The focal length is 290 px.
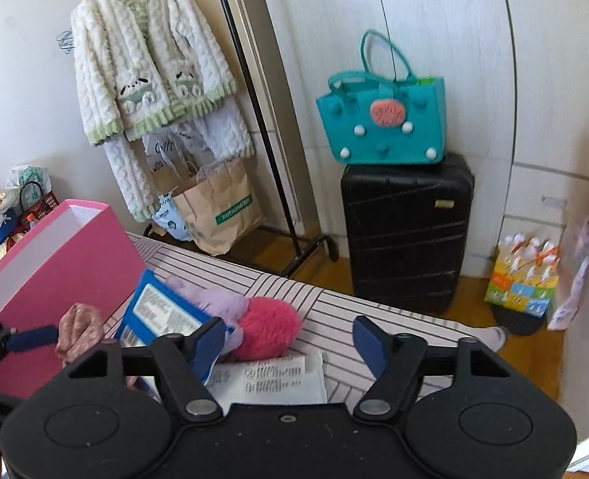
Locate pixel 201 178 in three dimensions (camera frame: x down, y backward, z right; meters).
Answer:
(-0.255, -1.166, -0.384)

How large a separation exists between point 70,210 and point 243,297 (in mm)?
393

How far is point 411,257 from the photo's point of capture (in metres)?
0.782

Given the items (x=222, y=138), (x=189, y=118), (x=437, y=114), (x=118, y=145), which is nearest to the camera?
(x=437, y=114)

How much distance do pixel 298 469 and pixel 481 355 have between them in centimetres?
6.5

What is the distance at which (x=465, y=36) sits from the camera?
1.733 ft

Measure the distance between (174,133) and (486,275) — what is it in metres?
1.587

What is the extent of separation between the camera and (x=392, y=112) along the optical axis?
0.599m

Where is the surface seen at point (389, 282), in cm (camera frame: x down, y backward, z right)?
(13.0, -87.5, 29.5)

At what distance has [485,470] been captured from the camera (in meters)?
0.030

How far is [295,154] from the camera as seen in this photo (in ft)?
4.109

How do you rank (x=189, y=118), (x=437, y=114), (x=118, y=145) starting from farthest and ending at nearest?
(x=189, y=118) > (x=118, y=145) > (x=437, y=114)

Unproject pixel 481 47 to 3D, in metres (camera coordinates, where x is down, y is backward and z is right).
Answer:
(-0.508, -0.524, 0.487)

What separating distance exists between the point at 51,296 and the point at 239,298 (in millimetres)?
216

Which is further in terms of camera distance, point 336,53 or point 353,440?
point 336,53

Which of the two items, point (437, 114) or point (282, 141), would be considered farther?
point (282, 141)

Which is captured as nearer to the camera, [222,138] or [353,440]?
[353,440]

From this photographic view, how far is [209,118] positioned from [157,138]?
1.476ft

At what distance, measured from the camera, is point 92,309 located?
200 millimetres

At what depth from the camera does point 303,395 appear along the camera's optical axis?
170 mm

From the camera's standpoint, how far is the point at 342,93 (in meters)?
0.637

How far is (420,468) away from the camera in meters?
0.035

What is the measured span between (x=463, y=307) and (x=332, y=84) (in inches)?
33.40
